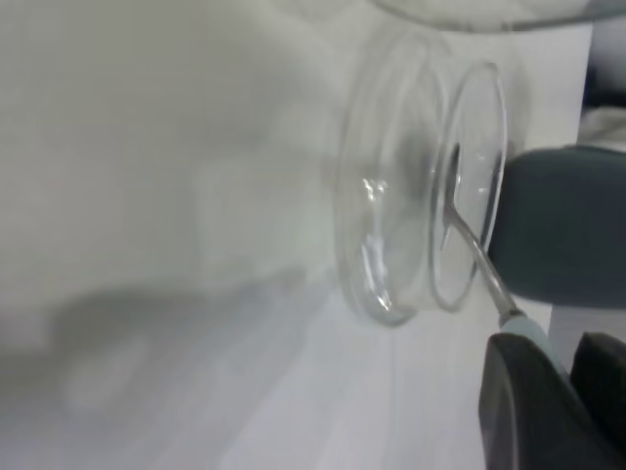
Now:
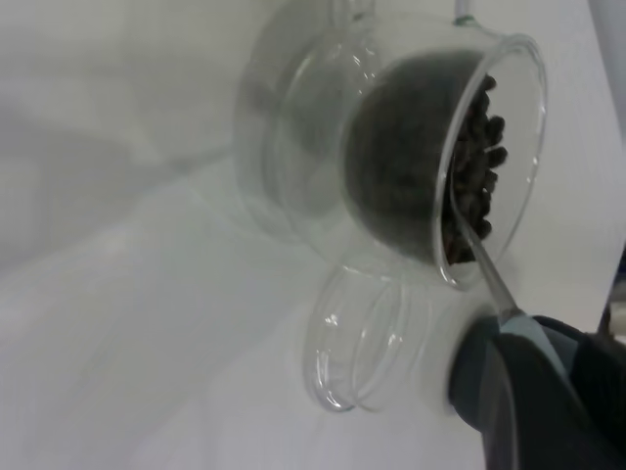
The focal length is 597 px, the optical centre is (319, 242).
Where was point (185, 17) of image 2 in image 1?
out of view
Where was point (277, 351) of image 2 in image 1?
[296, 229]
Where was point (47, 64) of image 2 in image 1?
out of view
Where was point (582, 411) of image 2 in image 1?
on the gripper
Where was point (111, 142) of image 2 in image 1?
out of view
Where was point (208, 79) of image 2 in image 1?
out of view
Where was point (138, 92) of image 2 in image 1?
out of view
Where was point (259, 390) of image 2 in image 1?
[281, 305]
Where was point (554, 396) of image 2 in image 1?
on the gripper
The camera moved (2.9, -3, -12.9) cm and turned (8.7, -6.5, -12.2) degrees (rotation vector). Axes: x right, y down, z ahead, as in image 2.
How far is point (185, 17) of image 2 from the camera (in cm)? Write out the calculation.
Same point in image 1: out of view, so can't triangulate
Depth by eye ≈ 19.3 cm
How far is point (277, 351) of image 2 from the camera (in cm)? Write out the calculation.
Same point in image 1: (296, 229)
Lens distortion: small
Corrected for the turn = (296, 229) rotated by (-8.7, 6.5, 12.2) degrees = (357, 322)
Parallax in x = 357 - 277 = 80 px
Pixels from centre = 357 - 319 = 38 px
Depth = (focal length · move right - pixels from centre · move ahead) / parallax = (597 · 2.9 - 38 · (-12.9)) / 80 = (1731.3 - (-490.2)) / 80 = 2221.5 / 80 = 27.8 cm
